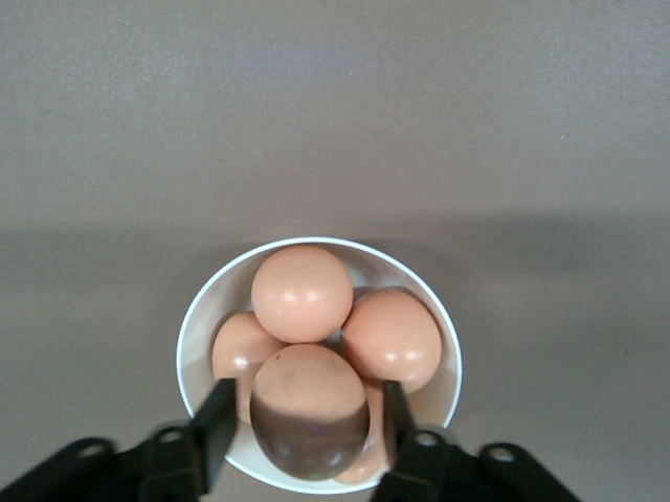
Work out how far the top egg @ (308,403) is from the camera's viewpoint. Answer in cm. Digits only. 13.8
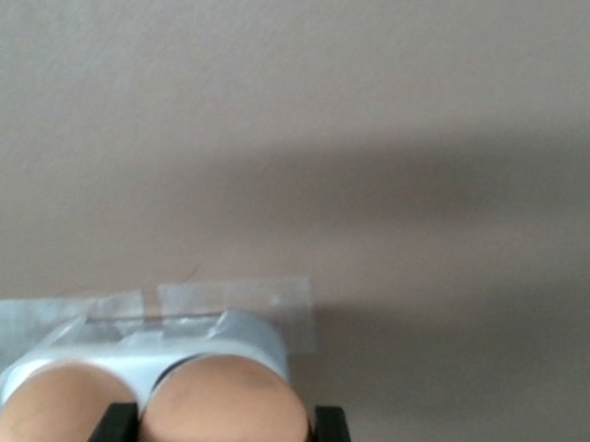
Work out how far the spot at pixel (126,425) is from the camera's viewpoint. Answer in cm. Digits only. 14.6
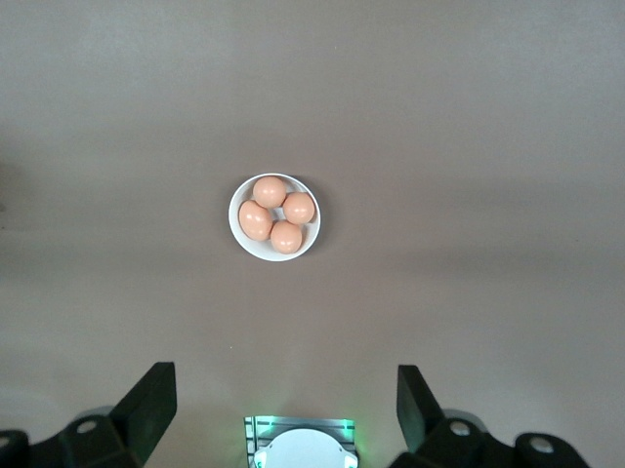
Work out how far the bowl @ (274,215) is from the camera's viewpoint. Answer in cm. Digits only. 51.9
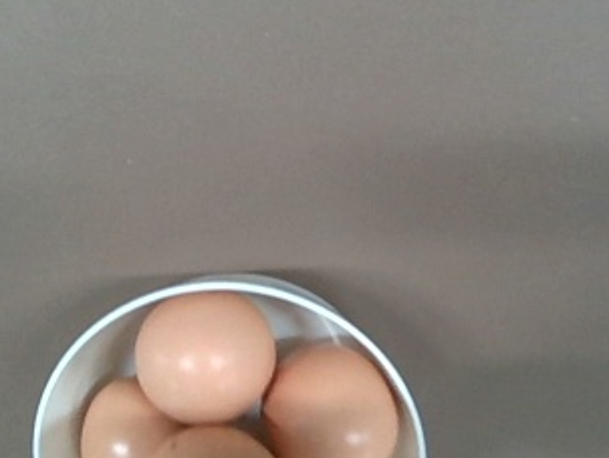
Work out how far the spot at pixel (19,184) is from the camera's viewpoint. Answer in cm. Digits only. 25.9
